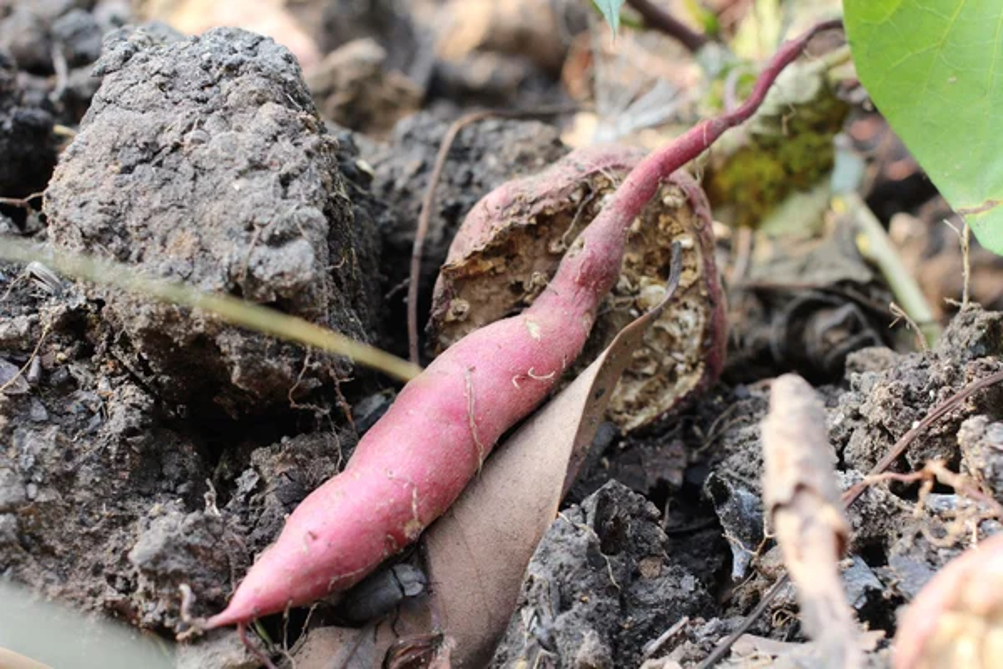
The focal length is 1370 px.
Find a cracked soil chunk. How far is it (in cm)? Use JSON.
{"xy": [216, 213], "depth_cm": 26.5}
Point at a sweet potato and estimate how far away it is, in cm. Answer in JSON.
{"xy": [463, 403], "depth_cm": 27.7}
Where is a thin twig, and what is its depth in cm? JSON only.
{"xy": [432, 203], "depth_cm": 34.9}
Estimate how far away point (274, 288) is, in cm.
25.9
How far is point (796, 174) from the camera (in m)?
0.419
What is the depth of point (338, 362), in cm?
27.5
